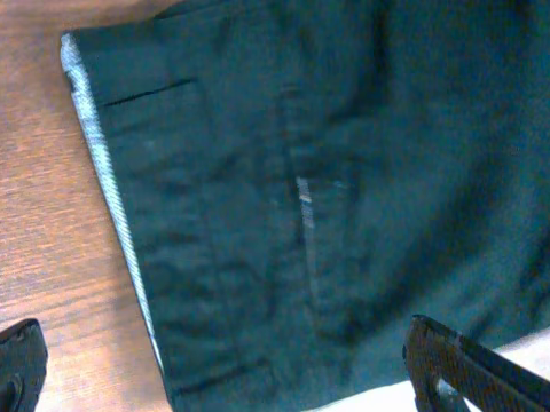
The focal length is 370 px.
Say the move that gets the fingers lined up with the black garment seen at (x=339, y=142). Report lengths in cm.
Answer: right by 7.2, up by 0.4
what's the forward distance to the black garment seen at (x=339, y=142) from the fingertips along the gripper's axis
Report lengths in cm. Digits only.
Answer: 16.3
